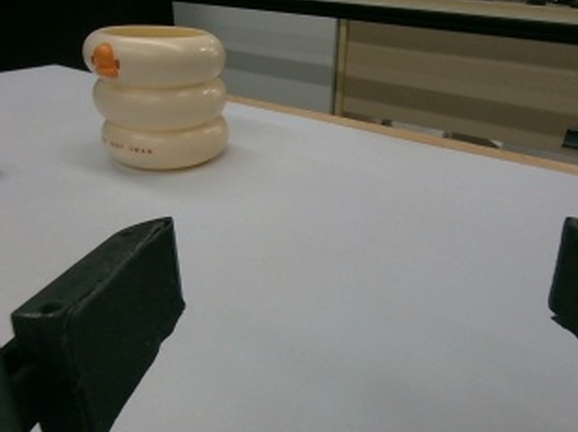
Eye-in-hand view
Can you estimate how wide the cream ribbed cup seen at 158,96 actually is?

9.8 cm wide.

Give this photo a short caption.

Cream ringed cup on a white table

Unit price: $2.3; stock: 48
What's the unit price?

$2.3

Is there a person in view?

No, there's no person in view.

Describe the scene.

A cream, ring-shaped cup-like container with a small orange decoration stands on a white tabletop. Two dark gripper jaws reach in from the left and right edges. Behind the table are pale and tan panels with a dark edge above.

